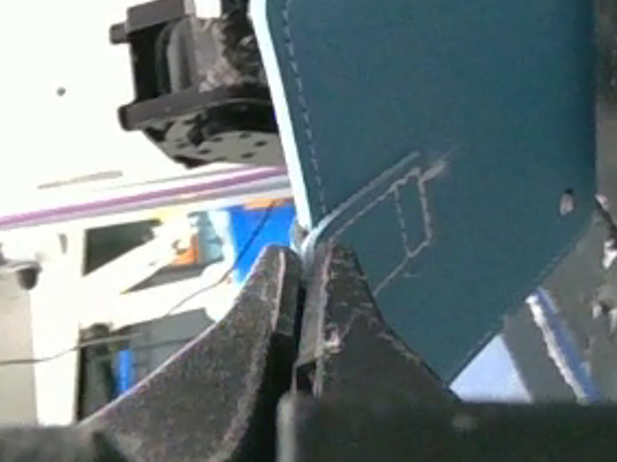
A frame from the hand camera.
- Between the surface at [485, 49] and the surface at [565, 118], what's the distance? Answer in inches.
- Around 2.0 inches.
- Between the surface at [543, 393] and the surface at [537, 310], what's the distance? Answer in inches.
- Around 1.3 inches.
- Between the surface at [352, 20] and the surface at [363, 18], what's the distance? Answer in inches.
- Around 0.1 inches.
